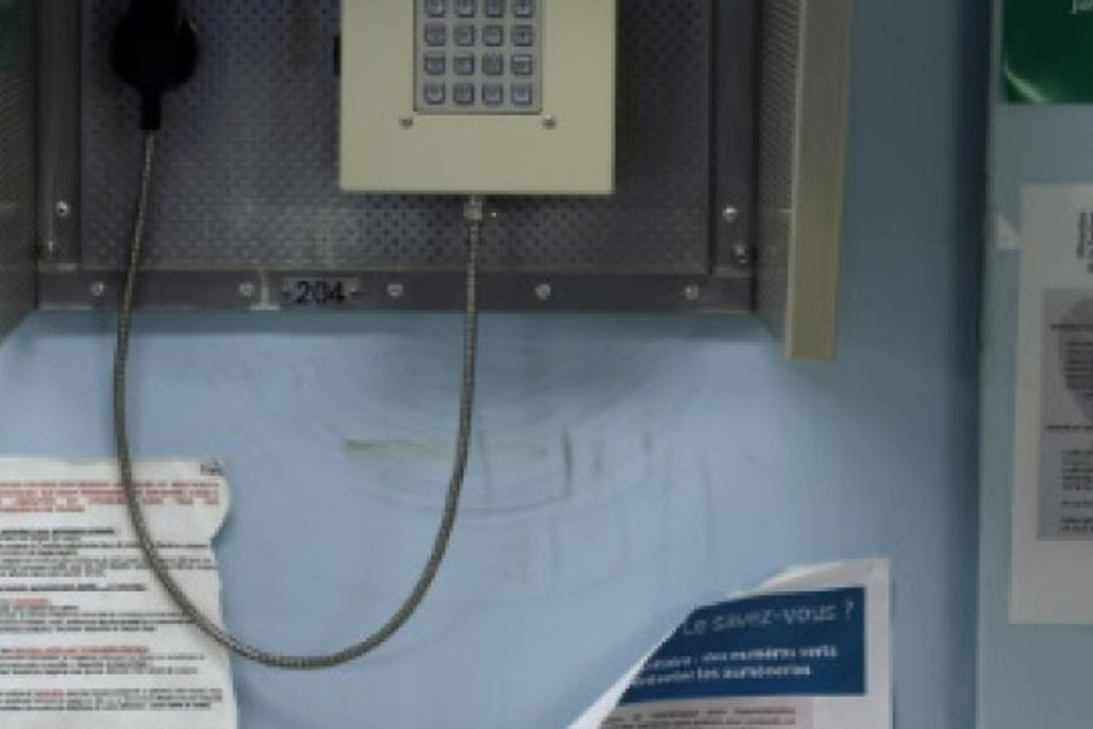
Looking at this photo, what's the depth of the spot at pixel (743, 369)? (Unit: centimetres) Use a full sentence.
The depth of the spot at pixel (743, 369) is 121.8 centimetres.
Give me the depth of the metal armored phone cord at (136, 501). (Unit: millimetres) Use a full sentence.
Along the camera's viewing axis, the metal armored phone cord at (136, 501) is 1213 millimetres out.
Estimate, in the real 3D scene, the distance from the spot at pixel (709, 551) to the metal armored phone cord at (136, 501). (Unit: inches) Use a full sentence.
In the real scene, the spot at pixel (709, 551) and the metal armored phone cord at (136, 501) are separated by 11.2 inches, point to point.
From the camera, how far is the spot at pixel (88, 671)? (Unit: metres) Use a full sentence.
The depth of the spot at pixel (88, 671) is 1.227 metres.
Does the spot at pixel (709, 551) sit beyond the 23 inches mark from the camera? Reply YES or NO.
YES.
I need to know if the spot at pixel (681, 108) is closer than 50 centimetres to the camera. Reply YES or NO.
NO.
